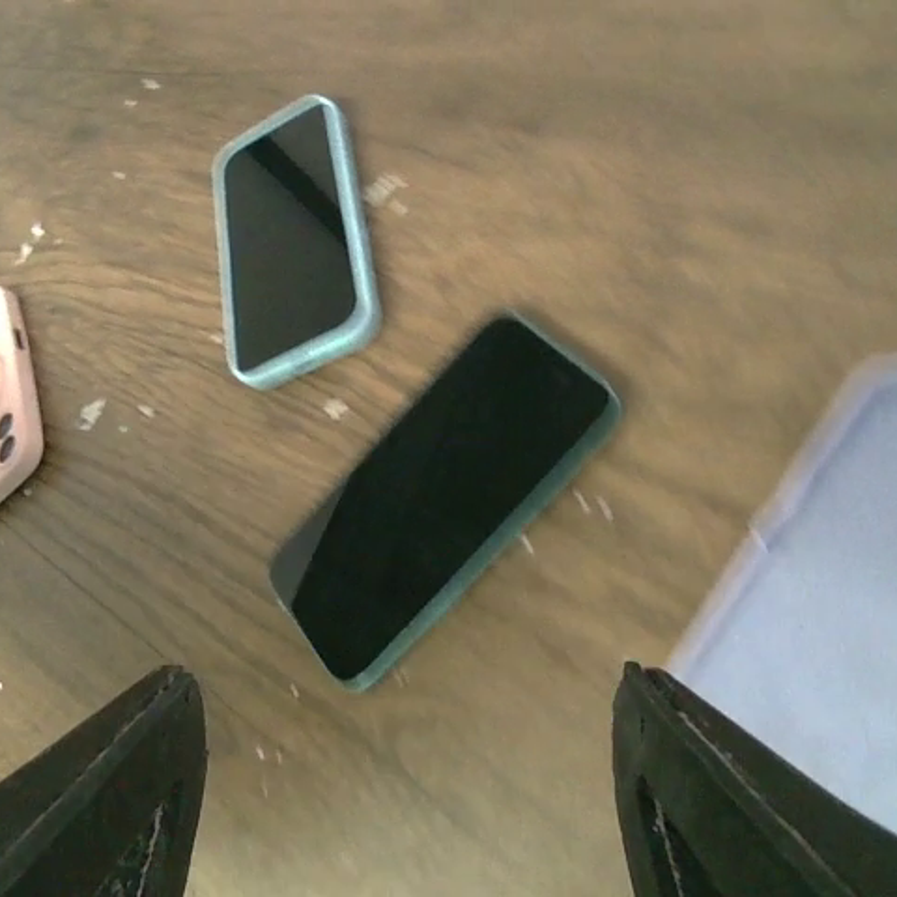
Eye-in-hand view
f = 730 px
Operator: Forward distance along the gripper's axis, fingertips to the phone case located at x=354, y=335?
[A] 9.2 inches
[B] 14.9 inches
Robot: [A] 9.2 inches
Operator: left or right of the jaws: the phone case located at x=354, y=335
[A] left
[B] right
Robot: [A] left
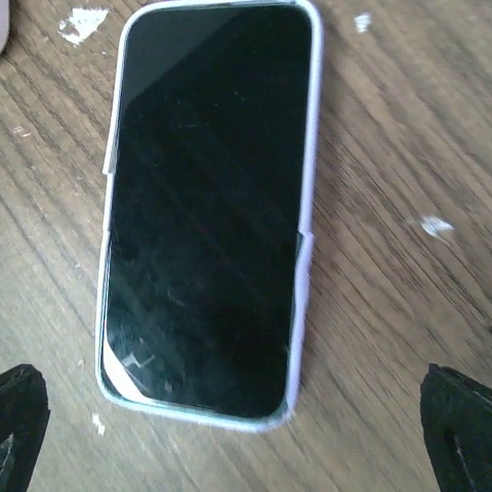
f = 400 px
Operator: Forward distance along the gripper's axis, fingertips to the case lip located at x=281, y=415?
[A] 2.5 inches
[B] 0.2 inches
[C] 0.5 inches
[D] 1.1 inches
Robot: [D] 1.1 inches
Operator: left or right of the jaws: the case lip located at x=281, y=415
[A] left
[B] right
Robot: [B] right
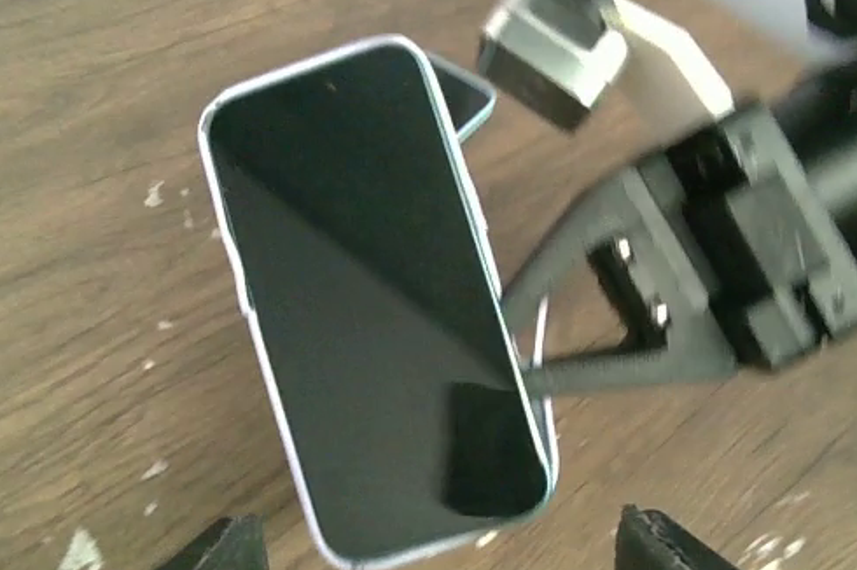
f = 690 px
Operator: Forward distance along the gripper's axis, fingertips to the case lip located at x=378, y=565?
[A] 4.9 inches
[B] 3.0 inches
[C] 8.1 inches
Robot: [B] 3.0 inches
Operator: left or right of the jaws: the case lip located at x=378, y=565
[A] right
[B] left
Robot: [B] left
